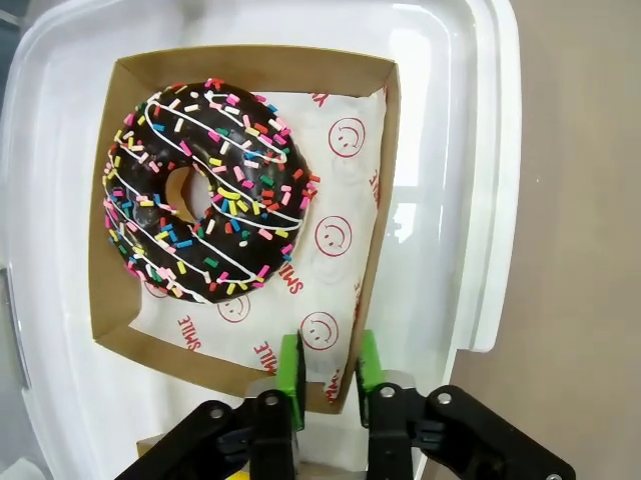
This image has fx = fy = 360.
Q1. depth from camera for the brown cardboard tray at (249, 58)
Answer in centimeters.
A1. around 13.3cm

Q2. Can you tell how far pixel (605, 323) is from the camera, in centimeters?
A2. around 14.9cm

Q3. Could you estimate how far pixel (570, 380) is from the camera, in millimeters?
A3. around 155mm

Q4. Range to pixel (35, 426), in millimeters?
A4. around 211mm

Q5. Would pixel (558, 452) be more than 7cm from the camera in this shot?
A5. yes

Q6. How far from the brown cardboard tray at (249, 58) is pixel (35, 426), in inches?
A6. around 12.8in

